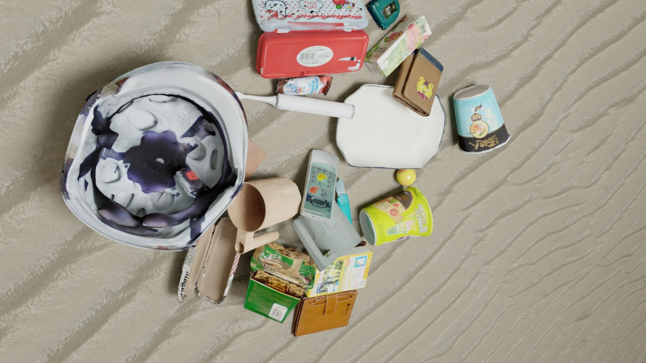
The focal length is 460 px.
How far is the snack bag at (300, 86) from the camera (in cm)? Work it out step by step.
Edge pixels: (277, 85), (331, 85)
Actual size ≈ 9.3 cm
Apparent size = 331 - 277 = 54 px
Depth = focal length · actual size / apparent size = 460 · 9.3 / 54 = 79.2 cm
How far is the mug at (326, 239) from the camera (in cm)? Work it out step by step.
Edge pixels: (299, 215), (333, 262)
Actual size ≈ 10.6 cm
Apparent size = √((333 - 299)² + (262 - 215)²) = 58 px
Depth = focal length · actual size / apparent size = 460 · 10.6 / 58 = 84.1 cm
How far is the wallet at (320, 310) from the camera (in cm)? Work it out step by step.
Edge pixels: (293, 335), (357, 292)
Actual size ≈ 16.4 cm
Apparent size = √((357 - 293)² + (335 - 292)²) = 77 px
Depth = focal length · actual size / apparent size = 460 · 16.4 / 77 = 98.0 cm
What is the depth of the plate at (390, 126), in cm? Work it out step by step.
Edge pixels: (336, 127), (444, 126)
Actual size ≈ 21.5 cm
Apparent size = √((444 - 336)² + (127 - 126)²) = 108 px
Depth = focal length · actual size / apparent size = 460 · 21.5 / 108 = 91.6 cm
